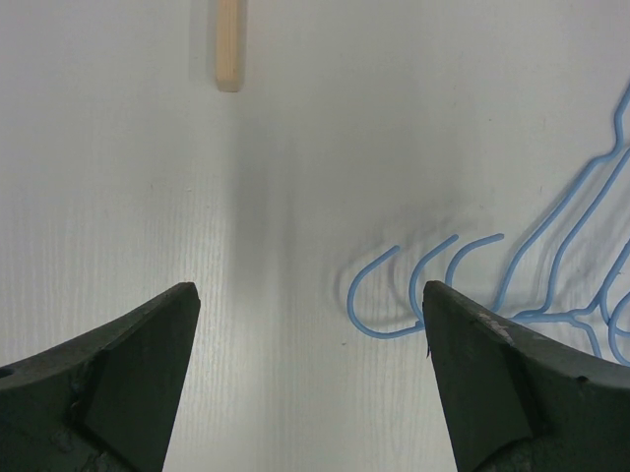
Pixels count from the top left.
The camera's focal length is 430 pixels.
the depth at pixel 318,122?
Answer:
It's about 26.9 cm away.
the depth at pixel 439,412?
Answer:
It's about 28.5 cm away.
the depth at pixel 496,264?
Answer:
It's about 28.5 cm away.
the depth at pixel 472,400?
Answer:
It's about 10.4 cm away.
